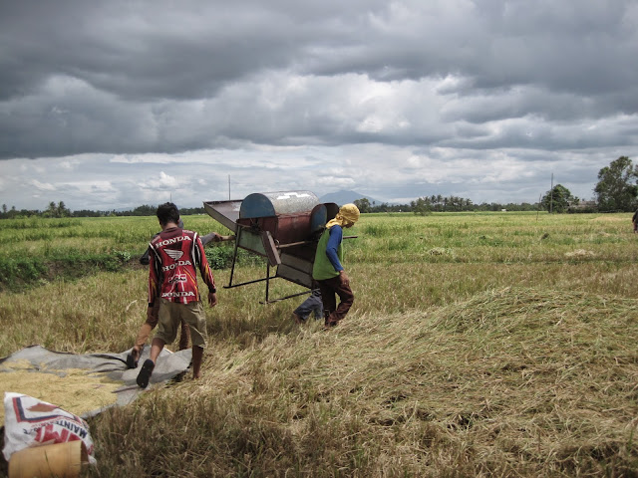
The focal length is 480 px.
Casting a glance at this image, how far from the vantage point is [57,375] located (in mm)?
4324

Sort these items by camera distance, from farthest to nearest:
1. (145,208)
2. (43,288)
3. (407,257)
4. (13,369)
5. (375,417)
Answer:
1. (145,208)
2. (407,257)
3. (43,288)
4. (13,369)
5. (375,417)

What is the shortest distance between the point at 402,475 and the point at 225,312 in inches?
163

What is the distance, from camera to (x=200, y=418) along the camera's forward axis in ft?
10.9

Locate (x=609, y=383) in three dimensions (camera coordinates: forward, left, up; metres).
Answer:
(3.75, -2.29, -1.14)

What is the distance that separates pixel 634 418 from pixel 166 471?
10.2 feet

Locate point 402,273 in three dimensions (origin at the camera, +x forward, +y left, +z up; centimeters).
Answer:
(1029, -180, -74)

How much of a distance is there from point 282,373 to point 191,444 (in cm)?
119

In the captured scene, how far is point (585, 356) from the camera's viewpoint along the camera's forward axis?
413 cm

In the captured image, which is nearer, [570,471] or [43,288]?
[570,471]

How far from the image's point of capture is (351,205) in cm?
547

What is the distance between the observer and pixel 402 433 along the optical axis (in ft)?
10.8

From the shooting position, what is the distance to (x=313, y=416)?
3.37 meters

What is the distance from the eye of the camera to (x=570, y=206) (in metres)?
75.1

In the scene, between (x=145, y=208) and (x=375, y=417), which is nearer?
(x=375, y=417)

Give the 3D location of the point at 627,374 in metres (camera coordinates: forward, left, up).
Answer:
(3.87, -2.50, -1.10)

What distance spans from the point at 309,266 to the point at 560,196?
7875cm

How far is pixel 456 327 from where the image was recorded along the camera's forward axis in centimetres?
495

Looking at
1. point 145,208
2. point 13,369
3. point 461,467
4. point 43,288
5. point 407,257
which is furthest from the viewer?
point 145,208

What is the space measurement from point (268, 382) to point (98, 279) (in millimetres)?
7310

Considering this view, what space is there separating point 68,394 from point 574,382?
4.09 metres

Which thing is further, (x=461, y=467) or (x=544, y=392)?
(x=544, y=392)

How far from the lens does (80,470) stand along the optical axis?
276 cm
